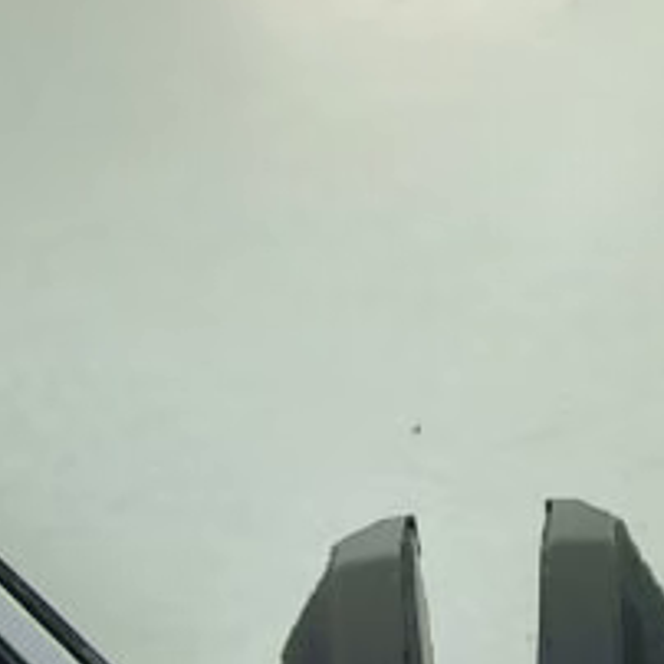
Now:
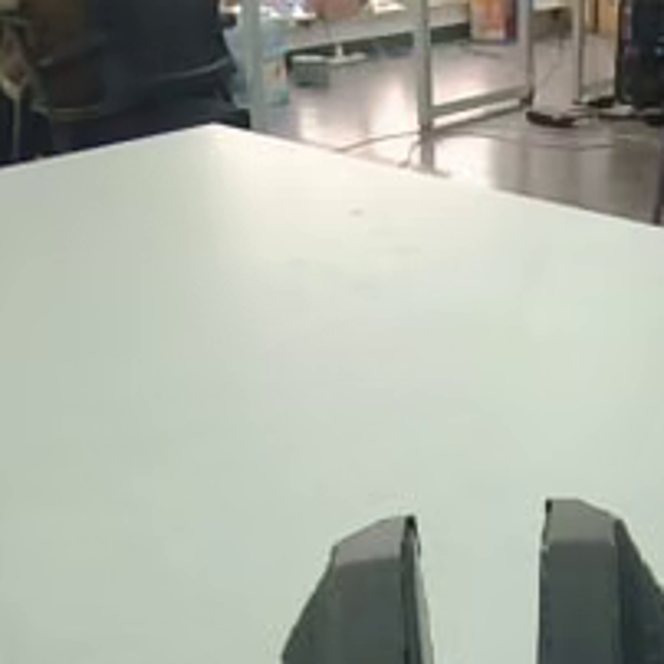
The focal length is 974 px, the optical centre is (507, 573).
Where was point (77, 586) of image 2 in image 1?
[37, 284]
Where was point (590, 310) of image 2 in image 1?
[638, 75]
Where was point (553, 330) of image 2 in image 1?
[595, 90]
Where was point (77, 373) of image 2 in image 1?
[57, 45]
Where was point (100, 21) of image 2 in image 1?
out of view
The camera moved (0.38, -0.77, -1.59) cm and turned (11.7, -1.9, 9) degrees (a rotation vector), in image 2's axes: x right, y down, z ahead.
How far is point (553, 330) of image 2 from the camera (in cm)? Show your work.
Match in image 1: (595, 90)
Lens distortion: small
Without the rotation = (595, 90) rotated by (-11.7, 1.9, -9) degrees = (564, 307)
Disparity in y = 307 - 330 = -23 px
Pixels from centre = 307 - 573 = -266 px
Depth = (focal length · move down - pixels from centre · move ahead) / disparity = (974 · (-0.77) - (-266) · (-1.59)) / (-23) = (-749.98 - 422.94) / (-23) = -1172.92 / (-23) = 51.0 cm
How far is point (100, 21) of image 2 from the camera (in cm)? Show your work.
Match in image 1: out of view, so can't triangulate
Depth ≈ 184.4 cm
